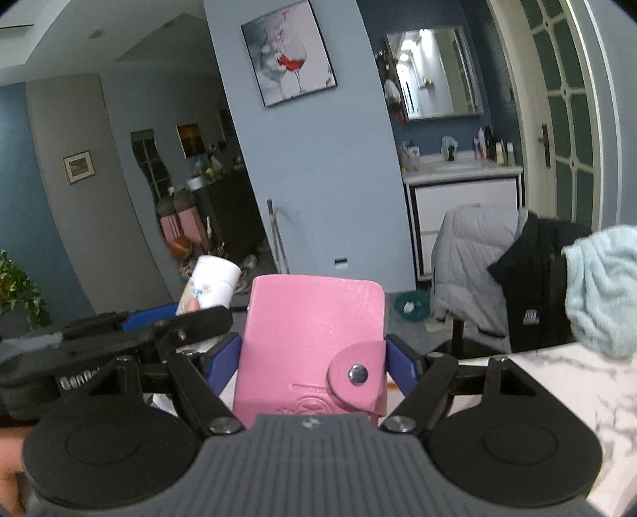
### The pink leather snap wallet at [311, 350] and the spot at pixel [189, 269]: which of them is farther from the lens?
The spot at pixel [189, 269].

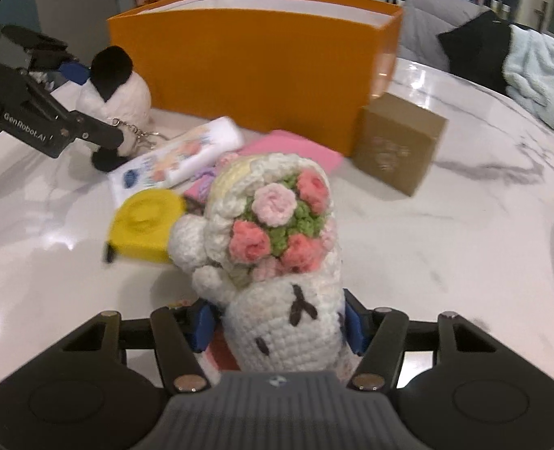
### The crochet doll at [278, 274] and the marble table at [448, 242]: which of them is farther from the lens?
The marble table.

